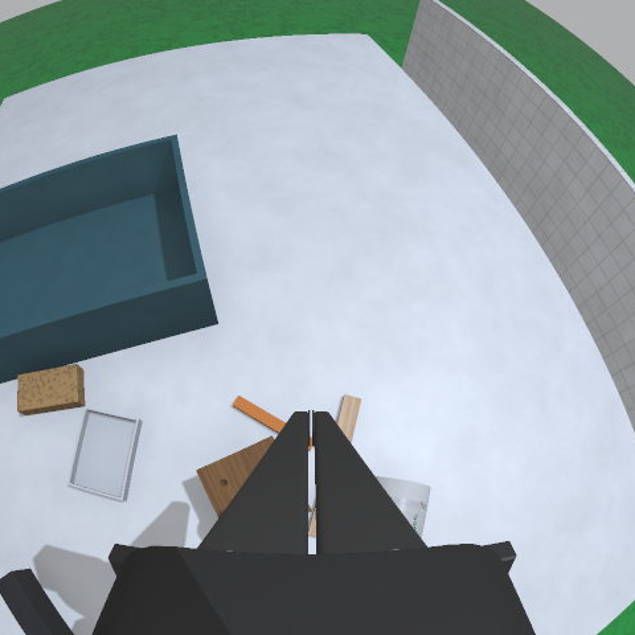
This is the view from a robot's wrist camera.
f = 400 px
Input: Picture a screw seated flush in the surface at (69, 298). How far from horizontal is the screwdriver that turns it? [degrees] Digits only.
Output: 90
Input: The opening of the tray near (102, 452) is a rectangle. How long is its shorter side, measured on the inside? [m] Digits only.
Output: 0.06
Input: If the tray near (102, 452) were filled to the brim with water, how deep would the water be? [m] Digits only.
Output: 0.01
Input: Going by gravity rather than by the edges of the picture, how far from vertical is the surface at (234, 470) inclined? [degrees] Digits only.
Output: 90
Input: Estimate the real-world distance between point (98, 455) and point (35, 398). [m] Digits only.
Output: 0.09
